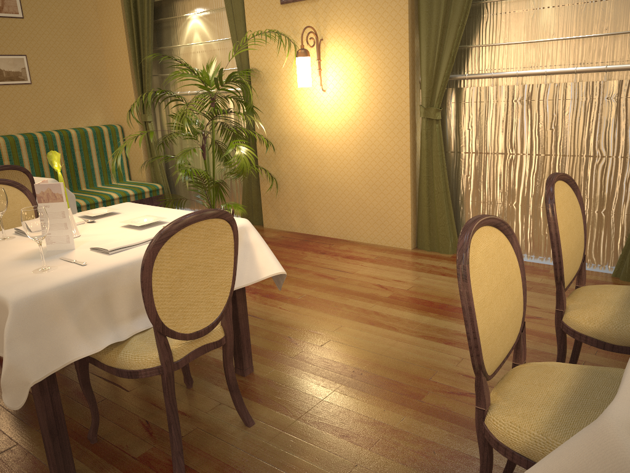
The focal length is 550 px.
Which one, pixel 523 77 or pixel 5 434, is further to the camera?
pixel 523 77

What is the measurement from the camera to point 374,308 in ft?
11.0

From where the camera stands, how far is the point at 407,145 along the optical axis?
13.9 feet

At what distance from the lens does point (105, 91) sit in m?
6.45

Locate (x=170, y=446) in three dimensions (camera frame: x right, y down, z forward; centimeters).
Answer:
(-57, 83, 216)

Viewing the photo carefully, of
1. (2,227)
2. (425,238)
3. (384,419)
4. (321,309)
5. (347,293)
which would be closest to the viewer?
(384,419)

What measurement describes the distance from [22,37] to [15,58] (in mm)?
235

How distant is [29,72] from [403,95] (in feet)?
13.4

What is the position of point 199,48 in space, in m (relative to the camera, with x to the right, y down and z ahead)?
(-1.22, -1.96, 5.72)

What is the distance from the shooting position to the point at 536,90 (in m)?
3.73

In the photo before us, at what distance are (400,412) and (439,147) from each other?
7.87 ft

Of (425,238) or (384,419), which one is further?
(425,238)

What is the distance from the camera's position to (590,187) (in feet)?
12.0

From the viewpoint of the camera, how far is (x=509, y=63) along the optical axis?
12.6ft

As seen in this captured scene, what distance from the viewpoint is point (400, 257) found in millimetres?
4261

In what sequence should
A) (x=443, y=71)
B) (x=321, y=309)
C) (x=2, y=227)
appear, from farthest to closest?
(x=443, y=71), (x=321, y=309), (x=2, y=227)

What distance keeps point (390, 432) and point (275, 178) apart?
3.24m

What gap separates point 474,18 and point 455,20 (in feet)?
0.74

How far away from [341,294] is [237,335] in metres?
1.15

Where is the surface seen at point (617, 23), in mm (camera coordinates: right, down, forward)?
(1876, -1323, 3385)

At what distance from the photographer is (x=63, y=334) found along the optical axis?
1.82 metres

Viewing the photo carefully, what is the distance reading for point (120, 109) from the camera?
6454mm

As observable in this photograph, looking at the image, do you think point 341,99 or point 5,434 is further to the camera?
point 341,99
